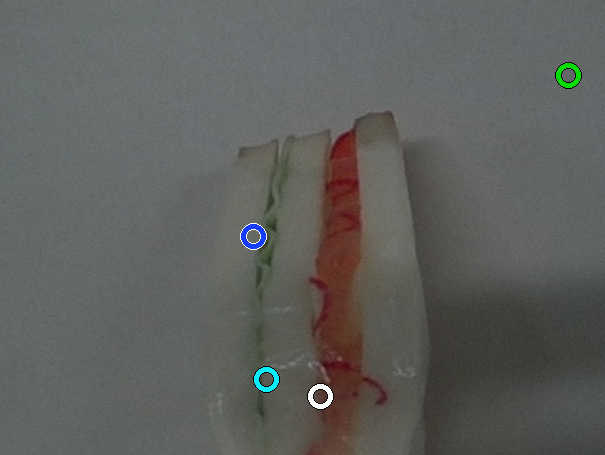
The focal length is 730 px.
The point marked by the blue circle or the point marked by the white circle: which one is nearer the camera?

The point marked by the white circle

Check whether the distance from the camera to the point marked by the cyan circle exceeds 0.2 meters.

No

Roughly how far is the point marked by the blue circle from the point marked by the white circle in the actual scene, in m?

0.045 meters

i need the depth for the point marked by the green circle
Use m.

0.224 meters

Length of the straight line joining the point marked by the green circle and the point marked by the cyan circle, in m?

0.143 meters

